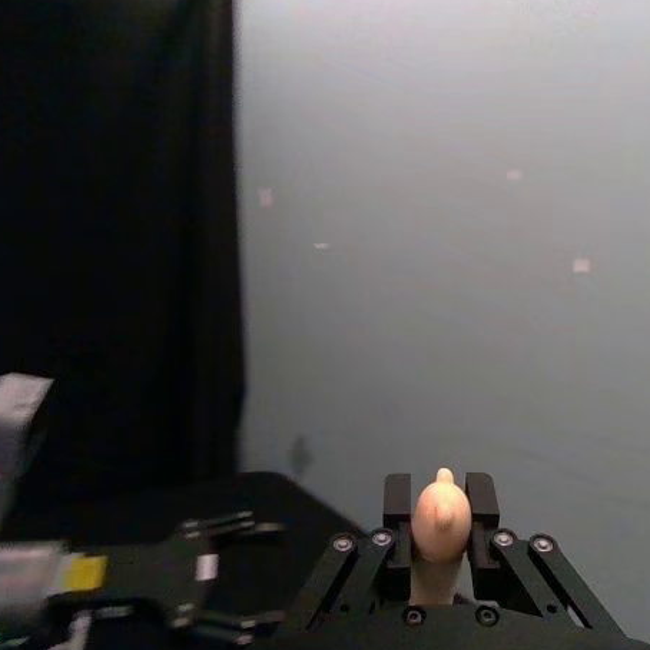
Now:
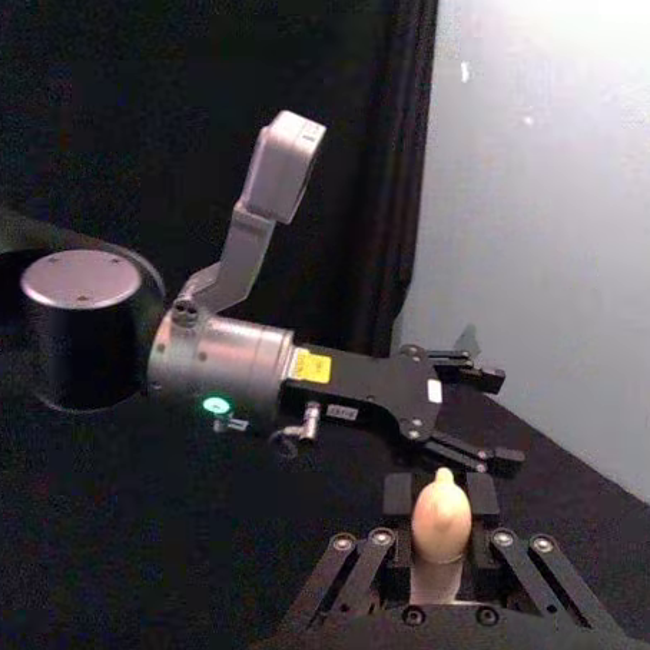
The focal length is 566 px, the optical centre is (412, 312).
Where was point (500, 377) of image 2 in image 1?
[275, 531]
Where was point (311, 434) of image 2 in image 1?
[78, 648]
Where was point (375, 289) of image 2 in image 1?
[212, 405]
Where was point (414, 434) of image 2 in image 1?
[180, 622]
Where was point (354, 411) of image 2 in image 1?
[127, 608]
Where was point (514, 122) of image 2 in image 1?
[311, 244]
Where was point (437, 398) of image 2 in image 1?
[207, 575]
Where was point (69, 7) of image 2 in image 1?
out of view
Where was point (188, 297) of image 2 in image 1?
out of view
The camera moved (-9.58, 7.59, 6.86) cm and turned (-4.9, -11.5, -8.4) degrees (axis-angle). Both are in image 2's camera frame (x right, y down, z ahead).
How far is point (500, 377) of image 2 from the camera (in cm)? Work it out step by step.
Match in image 1: (275, 531)
Lens distortion: small
Corrected for the turn = (275, 531) rotated by (4.9, 11.5, 8.4) degrees = (368, 458)
Shift in x = 368 - 500 = -132 px
Pixels from centre = 368 - 412 = -44 px
Depth = (focal length * move right - pixels from centre * move ahead) / shift = (566 * (-9.58) - (-44) * 6.86) / (-132) = (-5422.28 - (-301.84)) / (-132) = -5120.44 / (-132) = 38.8 cm
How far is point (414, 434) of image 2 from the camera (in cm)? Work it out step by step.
Match in image 1: (180, 622)
Lens distortion: small
Corrected for the turn = (180, 622) rotated by (4.9, 11.5, 8.4) degrees = (276, 520)
Shift in x = 276 - 414 = -138 px
Pixels from centre = 276 - 412 = -136 px
Depth = (focal length * move right - pixels from centre * move ahead) / shift = (566 * (-9.58) - (-136) * 6.86) / (-138) = (-5422.28 - (-932.96)) / (-138) = -4489.32 / (-138) = 32.5 cm
